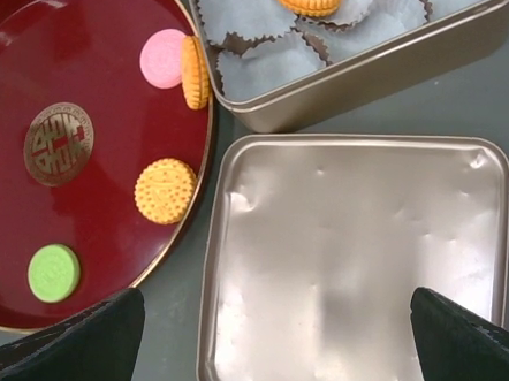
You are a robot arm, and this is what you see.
Question: Would taping a card over the right half of the image leave the gold emblem seen at (59,142) mostly uncovered?
Answer: yes

Question: If this photo were mirrored left to right, would the part of the red plate seen at (53,37) end up on the left half?
Answer: no

Question: Would a gripper nudging the gold emblem seen at (59,142) straight to the image's closest side edge push it left or right?
Answer: left

